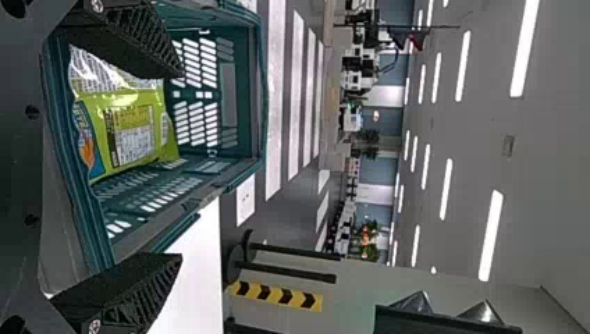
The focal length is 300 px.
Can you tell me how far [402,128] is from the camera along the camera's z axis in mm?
13917

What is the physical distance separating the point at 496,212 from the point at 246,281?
10.287 ft

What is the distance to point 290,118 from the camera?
4.04 metres

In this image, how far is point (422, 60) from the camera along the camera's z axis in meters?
10.25

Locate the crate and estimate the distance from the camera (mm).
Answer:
(260, 89), 423 mm

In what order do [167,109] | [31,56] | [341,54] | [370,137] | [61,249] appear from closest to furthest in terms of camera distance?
[31,56] < [61,249] < [167,109] < [341,54] < [370,137]

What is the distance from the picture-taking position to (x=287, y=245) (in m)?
4.52

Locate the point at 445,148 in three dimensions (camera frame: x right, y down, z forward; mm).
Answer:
(3243, -374, 6463)

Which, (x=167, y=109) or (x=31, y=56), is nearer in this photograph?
(x=31, y=56)

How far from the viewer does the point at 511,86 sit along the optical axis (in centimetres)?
357.8

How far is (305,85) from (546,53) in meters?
2.91

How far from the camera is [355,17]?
7.23m

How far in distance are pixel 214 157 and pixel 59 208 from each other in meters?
0.30

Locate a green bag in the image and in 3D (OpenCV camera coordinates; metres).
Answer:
[128,128], at (-0.173, -0.038, 0.312)

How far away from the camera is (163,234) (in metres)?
0.23

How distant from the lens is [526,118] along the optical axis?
3239mm

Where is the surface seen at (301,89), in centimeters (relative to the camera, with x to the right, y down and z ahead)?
(9.1, -112.3, 446.5)

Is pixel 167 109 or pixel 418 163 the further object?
pixel 418 163

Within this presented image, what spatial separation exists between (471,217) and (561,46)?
263.2 centimetres
